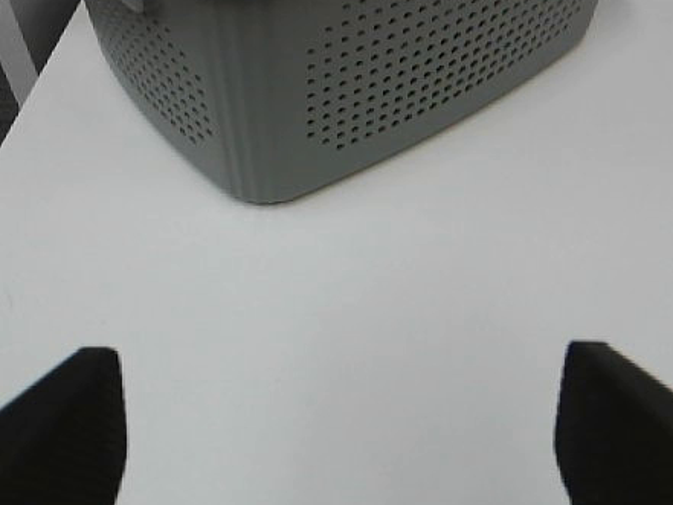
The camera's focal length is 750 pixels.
What distance is point (275, 473) from the camera at? 37.1 centimetres
what is distance of point (353, 269) to the camera 44.6 centimetres
Looking at this photo, would you say point (504, 87) is nearer to the camera than point (537, 354)? no
Given point (502, 32) and point (341, 49), return the one closer to the camera. point (341, 49)
If I'm looking through this camera, how far away is point (257, 192)? 45.9 centimetres
Can you estimate how far point (353, 269) is from point (504, 87)? 18.6 centimetres
